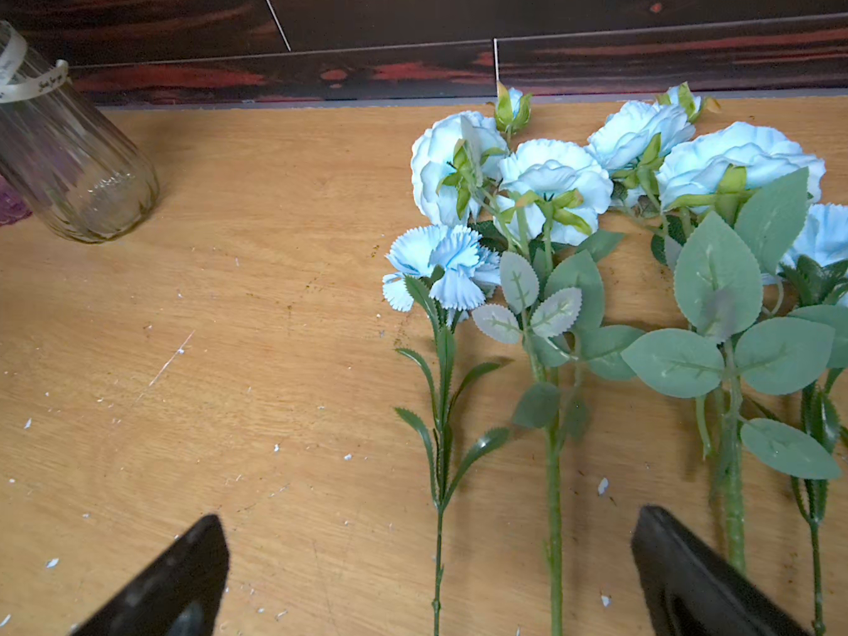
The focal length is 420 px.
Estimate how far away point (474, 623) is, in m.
0.192
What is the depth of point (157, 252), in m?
0.380
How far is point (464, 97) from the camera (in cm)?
44.2
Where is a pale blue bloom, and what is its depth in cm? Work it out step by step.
Location: (429, 247)
Opposite edges: (441, 225), (441, 303)
Size in the image = 303 - 225 = 78 px
Real size: about 4.3 cm
Depth = focal length * real size / size in the image = 420 * 4.3 / 78 = 23.2 cm
